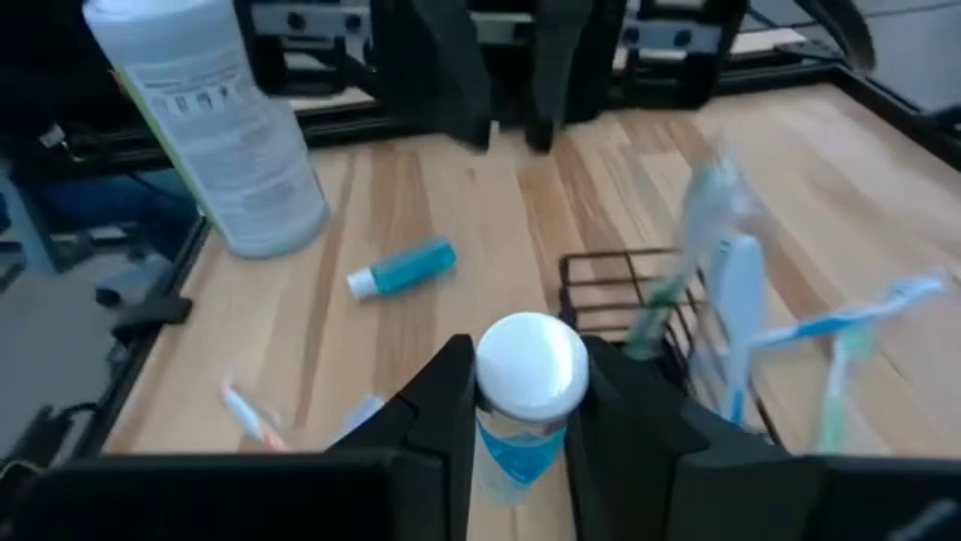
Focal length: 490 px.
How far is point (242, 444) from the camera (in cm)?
32.2
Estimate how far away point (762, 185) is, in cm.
46.3
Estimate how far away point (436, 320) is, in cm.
38.3
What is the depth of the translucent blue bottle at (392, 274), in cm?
40.4
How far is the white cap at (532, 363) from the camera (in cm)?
9.5
